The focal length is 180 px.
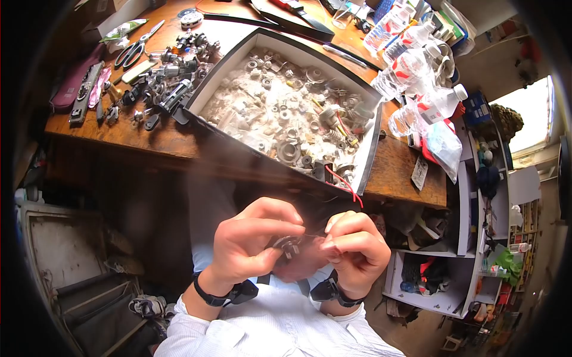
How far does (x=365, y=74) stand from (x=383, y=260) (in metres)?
0.474

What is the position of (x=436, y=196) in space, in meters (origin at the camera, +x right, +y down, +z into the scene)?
(0.455, 0.057, 0.452)

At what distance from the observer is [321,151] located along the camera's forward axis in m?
0.336

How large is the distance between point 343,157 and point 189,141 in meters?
0.276

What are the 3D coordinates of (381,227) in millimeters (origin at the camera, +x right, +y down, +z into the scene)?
(637, 356, 1187)

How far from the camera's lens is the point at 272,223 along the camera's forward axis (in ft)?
0.553

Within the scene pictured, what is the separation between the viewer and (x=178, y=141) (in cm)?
26.5

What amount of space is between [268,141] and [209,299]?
0.921ft

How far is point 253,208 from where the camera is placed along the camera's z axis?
200 mm

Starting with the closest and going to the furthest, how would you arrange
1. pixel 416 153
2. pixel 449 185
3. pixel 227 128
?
pixel 227 128, pixel 416 153, pixel 449 185

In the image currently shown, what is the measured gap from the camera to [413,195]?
409 millimetres

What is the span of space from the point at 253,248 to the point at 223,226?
2.06 inches

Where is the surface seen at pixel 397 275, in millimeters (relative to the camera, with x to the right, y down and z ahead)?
(875, 820, 1211)

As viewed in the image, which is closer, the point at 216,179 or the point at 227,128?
the point at 227,128

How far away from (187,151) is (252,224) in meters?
0.189

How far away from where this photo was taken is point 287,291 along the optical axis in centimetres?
38.4

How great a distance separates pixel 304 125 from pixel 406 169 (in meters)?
0.293

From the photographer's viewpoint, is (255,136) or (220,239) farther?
(255,136)

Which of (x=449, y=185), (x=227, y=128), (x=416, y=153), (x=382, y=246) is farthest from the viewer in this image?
(x=449, y=185)

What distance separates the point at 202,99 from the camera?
264 millimetres

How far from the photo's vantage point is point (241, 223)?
177 millimetres

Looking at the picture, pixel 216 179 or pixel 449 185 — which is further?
pixel 449 185

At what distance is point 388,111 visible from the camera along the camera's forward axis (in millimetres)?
426
